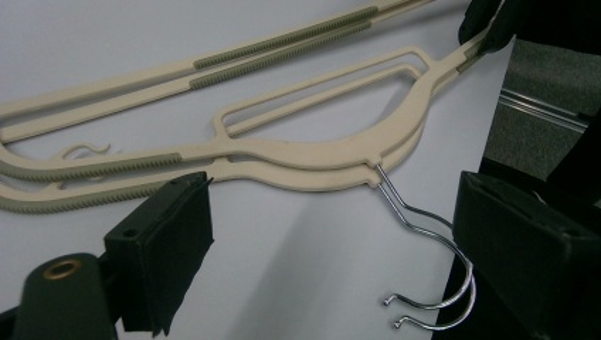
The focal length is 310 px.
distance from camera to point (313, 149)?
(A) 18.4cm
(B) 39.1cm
(A)
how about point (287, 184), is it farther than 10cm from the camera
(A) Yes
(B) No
(A)
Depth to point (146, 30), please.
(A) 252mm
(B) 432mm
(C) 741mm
(A)
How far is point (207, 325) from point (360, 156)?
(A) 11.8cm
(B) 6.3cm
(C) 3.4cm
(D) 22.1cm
(A)
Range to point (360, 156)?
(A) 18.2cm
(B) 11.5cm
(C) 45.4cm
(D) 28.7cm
(A)
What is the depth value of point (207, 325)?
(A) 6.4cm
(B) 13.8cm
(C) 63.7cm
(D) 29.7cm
(B)
